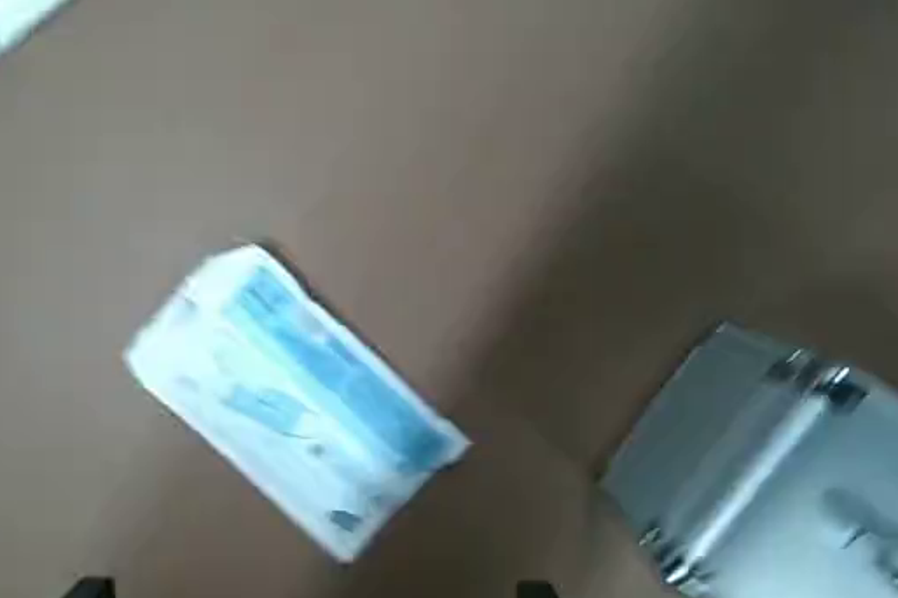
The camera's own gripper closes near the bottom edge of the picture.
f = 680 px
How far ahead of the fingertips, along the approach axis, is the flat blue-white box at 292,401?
Approx. 0.36m
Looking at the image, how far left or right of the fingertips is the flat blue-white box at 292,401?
Left: 0.05m
